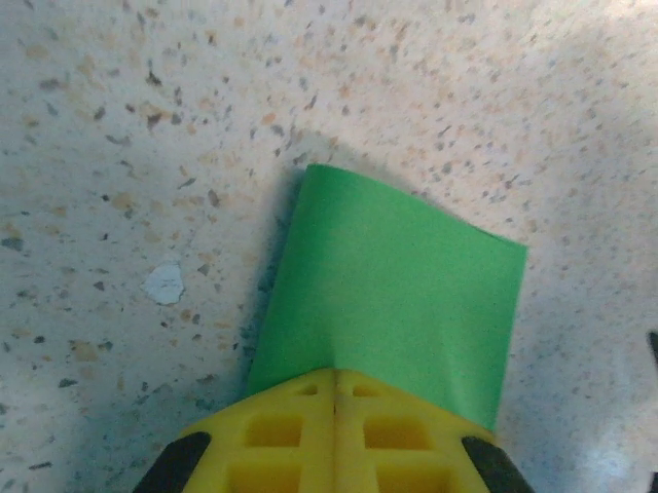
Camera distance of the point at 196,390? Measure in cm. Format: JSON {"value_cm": 8.5}
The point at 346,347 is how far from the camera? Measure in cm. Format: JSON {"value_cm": 9.4}
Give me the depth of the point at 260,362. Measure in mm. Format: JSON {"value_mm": 86}
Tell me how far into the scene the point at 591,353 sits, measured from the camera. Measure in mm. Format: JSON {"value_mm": 171}
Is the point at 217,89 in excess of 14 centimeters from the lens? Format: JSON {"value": false}
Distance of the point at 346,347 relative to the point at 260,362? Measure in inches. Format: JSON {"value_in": 0.8}
